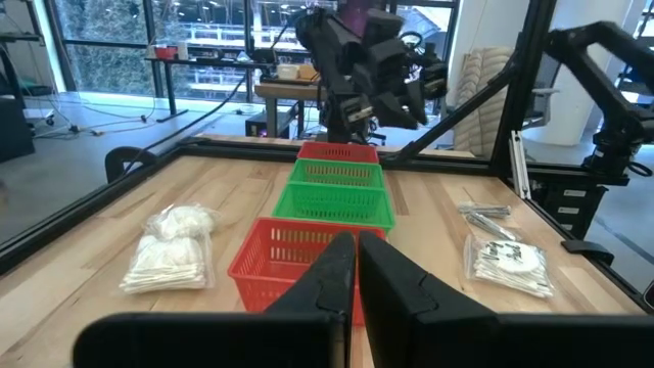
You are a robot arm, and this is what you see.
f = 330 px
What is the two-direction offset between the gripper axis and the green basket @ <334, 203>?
Left by 0.3 cm, down by 14.3 cm.

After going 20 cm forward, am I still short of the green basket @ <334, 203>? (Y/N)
Y.

